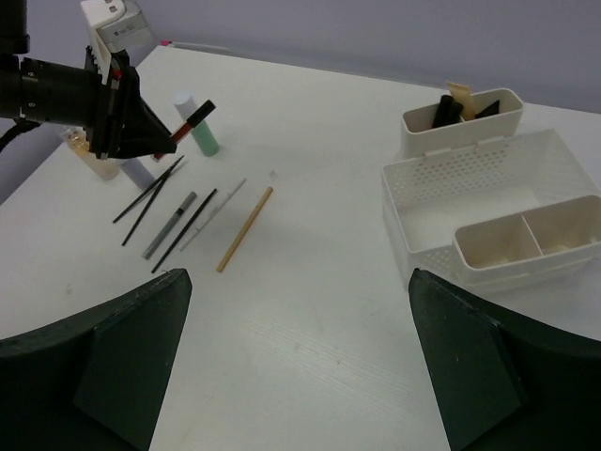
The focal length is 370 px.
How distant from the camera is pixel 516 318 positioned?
0.09 m

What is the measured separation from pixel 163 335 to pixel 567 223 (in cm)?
36.8

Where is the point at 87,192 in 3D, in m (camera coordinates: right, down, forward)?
(-0.376, -0.058, 0.659)

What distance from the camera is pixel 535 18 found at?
19.60 inches

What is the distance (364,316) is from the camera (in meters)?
0.44

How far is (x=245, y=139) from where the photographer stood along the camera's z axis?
0.65 meters

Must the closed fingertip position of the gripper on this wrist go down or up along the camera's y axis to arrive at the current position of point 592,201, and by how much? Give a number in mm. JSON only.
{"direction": "up", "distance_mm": 40}

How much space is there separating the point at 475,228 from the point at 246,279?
0.29 metres

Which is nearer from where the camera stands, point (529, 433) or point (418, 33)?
point (529, 433)

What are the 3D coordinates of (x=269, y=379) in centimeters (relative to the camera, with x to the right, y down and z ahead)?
(-3.3, 17.9, 42.7)

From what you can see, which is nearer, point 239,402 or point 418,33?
point 239,402

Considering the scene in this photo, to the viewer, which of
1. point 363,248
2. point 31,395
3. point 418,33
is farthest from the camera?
point 418,33

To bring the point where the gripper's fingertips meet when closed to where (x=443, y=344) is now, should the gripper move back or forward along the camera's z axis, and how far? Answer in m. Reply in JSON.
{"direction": "back", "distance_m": 0.038}

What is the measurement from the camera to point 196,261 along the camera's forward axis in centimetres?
53.3

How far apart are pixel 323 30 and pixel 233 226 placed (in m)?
0.41

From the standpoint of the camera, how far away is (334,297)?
463 mm

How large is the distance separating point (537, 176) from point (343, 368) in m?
0.34

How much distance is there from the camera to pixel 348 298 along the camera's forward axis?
45.8cm

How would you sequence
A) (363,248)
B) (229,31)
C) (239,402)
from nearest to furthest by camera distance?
(239,402) → (363,248) → (229,31)

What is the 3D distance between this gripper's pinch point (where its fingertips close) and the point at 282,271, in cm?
35.1

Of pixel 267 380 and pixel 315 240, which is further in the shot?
pixel 315 240

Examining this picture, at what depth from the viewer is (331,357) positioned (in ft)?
1.40

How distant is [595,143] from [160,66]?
0.83 m

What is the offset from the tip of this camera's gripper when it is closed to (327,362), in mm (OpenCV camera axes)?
(34, 137, 274)

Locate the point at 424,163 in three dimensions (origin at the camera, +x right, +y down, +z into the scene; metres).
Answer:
(0.150, -0.072, 0.433)

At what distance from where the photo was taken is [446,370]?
0.11 meters

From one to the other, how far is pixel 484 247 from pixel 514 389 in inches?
12.41
